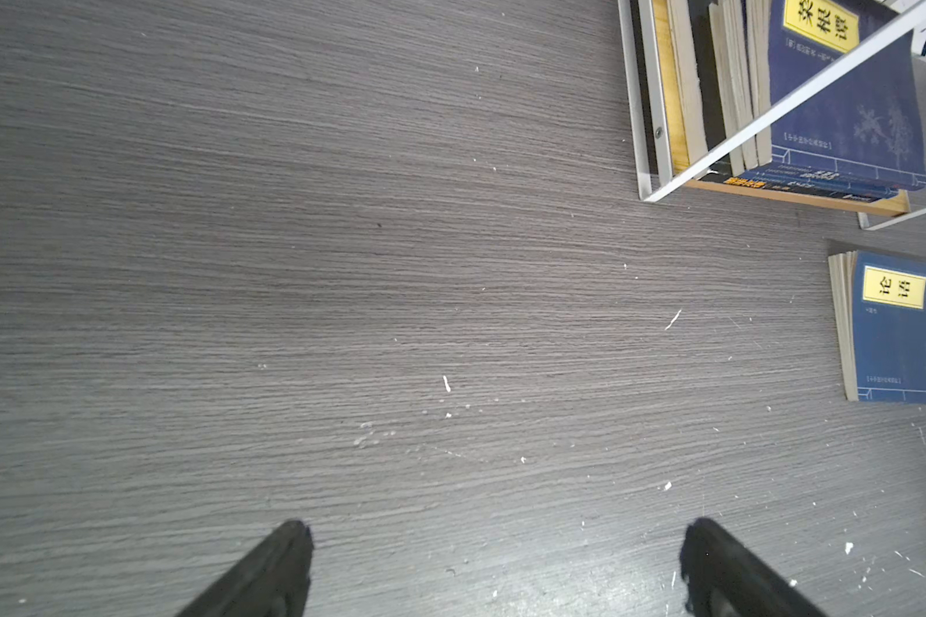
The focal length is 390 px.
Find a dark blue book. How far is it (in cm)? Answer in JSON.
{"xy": [901, 301], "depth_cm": 38.4}
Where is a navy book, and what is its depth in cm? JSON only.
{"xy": [851, 134], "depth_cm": 28.8}
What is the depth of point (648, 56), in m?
0.304
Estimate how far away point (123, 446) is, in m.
0.186
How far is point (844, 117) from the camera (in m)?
0.286
